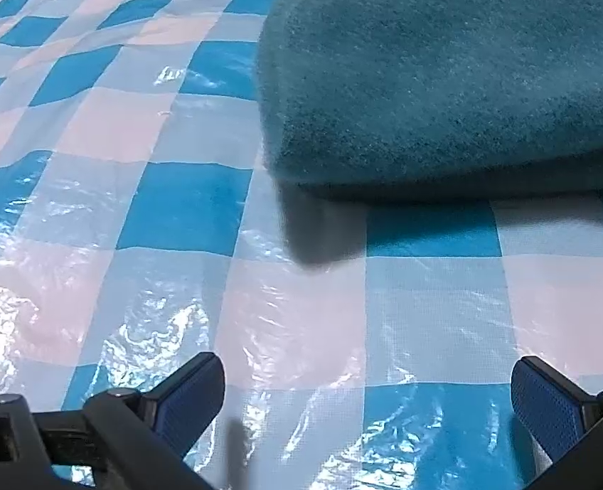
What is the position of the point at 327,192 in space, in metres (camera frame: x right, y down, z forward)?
(0.011, -0.023, 0.232)

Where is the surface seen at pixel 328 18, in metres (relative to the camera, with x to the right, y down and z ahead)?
(0.010, -0.101, 0.223)

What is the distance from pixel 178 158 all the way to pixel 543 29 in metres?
0.19

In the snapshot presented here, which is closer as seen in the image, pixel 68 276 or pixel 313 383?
pixel 313 383

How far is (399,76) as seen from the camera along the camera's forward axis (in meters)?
0.22

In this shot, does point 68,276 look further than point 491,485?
Yes

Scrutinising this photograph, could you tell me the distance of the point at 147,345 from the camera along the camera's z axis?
191 millimetres

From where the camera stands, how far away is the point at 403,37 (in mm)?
226

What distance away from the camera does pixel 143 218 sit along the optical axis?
9.21 inches

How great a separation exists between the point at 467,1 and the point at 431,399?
7.21 inches

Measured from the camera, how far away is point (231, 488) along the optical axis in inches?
6.05

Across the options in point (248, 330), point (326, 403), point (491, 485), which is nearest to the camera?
point (491, 485)

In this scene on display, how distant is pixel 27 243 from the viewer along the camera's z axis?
22.6 centimetres

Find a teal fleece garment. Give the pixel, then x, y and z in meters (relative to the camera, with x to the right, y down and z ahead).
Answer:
[470,59], at (0.072, -0.081, 0.213)

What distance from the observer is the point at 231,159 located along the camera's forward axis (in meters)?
0.26

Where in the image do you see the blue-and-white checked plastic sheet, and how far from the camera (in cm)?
(79, 187), 24.8 cm

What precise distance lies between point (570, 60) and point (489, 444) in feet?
0.55

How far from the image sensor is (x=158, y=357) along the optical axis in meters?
0.19

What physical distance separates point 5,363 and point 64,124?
152 millimetres
